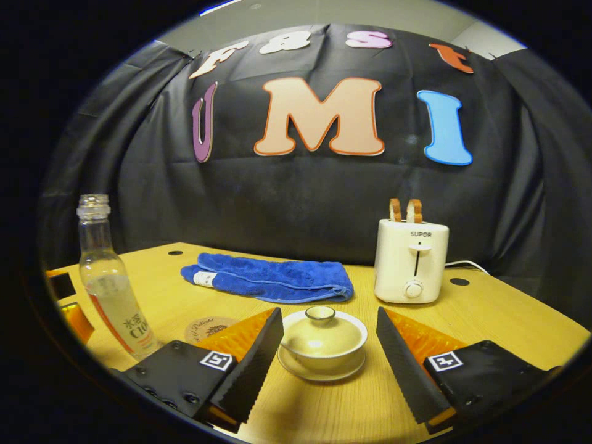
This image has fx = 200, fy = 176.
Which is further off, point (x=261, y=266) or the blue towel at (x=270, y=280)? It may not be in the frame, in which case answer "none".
point (x=261, y=266)
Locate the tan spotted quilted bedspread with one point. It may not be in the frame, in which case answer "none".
none
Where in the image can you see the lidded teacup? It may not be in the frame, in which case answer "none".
(x=322, y=339)
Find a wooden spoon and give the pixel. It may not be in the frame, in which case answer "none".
none
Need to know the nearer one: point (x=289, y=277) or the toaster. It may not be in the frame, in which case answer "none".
the toaster
